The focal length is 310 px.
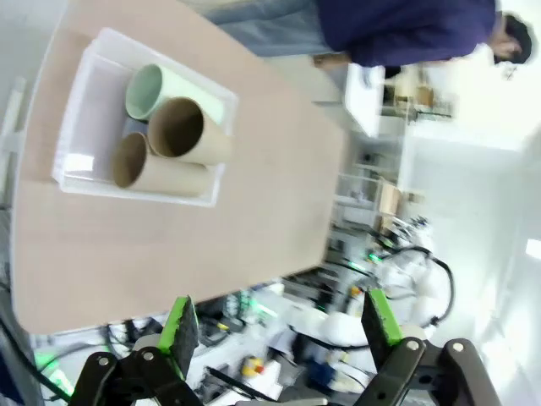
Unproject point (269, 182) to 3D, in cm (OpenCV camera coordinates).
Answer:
(-0.2, -6.7, 82.5)

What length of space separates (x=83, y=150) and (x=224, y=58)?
1.153 feet

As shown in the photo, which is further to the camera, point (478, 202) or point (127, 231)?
point (478, 202)

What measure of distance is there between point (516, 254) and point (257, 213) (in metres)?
3.657

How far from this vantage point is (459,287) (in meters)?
4.231

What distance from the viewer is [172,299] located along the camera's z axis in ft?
1.932

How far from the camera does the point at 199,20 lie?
1.651 feet

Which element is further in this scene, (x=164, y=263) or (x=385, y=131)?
(x=385, y=131)

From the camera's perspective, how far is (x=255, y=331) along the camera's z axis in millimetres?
1171

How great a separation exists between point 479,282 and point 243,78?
16.501ft

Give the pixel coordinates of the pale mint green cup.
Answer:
(156, 90)

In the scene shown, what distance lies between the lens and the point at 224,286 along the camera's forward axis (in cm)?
74.1

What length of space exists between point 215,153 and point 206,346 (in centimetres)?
75.0

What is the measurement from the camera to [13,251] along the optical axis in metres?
0.306

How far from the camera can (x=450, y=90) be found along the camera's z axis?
4167 mm

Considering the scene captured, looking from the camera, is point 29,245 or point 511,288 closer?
point 29,245

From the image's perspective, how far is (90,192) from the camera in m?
0.355

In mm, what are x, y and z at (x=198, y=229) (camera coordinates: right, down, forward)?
(-149, 47, 627)
